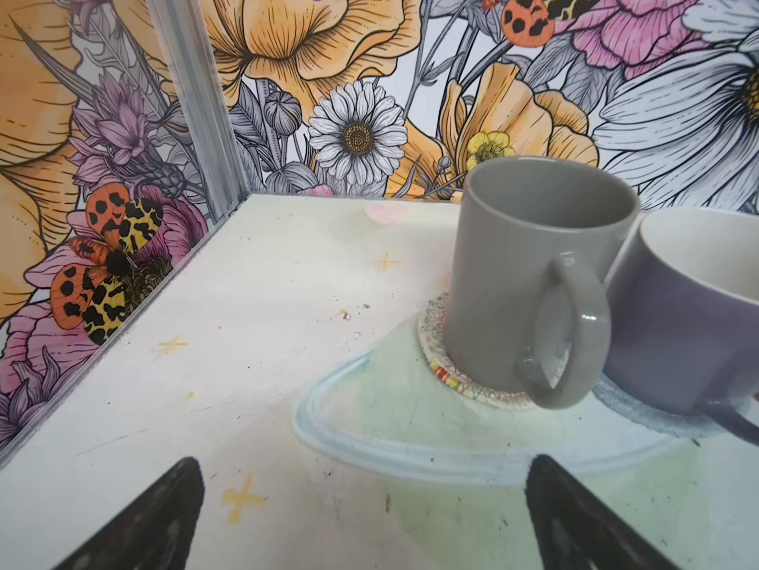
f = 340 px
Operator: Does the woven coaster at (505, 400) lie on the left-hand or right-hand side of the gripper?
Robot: right
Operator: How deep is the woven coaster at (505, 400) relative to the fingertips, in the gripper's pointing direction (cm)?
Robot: 9.8
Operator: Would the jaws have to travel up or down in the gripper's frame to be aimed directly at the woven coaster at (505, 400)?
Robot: down
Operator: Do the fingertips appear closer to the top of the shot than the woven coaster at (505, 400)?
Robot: no
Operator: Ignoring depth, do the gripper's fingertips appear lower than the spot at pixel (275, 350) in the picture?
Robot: yes
